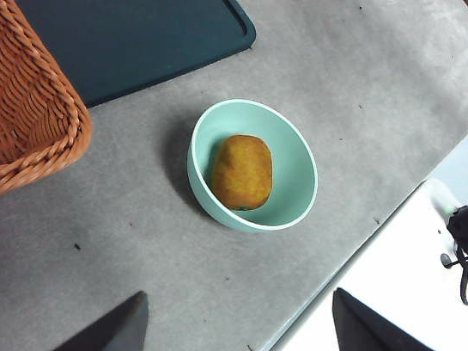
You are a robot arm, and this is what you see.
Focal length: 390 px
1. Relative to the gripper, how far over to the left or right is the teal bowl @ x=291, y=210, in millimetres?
Right 43 millimeters
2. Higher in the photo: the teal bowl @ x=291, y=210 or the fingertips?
The teal bowl @ x=291, y=210
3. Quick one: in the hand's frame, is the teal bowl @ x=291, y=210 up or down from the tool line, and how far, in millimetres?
Down 53 millimeters
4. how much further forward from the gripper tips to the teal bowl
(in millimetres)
219 millimeters
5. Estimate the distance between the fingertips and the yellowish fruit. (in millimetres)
215 millimeters
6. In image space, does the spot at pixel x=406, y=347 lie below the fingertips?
Yes
